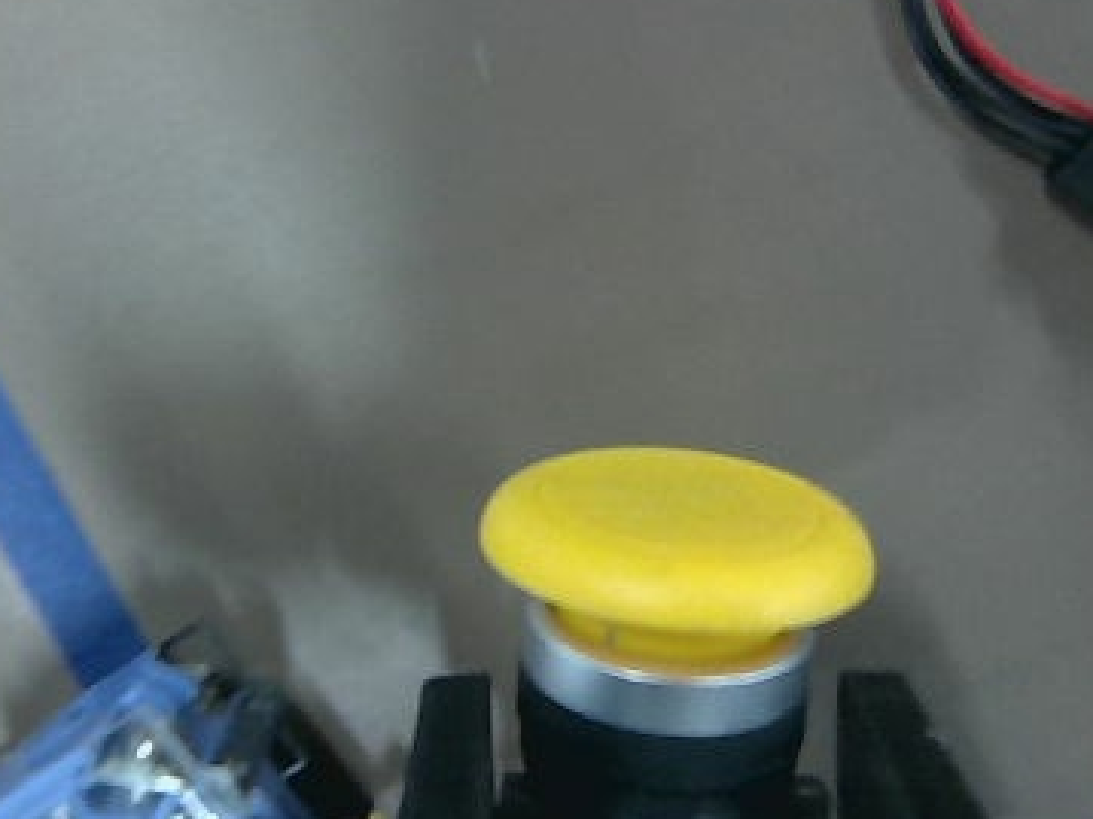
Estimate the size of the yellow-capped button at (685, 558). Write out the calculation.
Physical size ≈ 3.9 cm
Edge pixels: (488, 558), (872, 558)
Size in pixels = 872 − 488 = 384 px
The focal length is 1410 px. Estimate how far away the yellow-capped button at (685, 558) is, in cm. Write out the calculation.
Distance = focal length × physical size ÷ size in pixels = 1410 × 3.9 ÷ 384 = 14.3 cm
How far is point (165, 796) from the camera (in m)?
0.15
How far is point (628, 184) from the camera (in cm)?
17.4
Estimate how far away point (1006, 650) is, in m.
0.18
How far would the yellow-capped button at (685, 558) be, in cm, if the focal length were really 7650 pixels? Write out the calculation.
Distance = focal length × physical size ÷ size in pixels = 7650 × 3.9 ÷ 384 = 77.7 cm
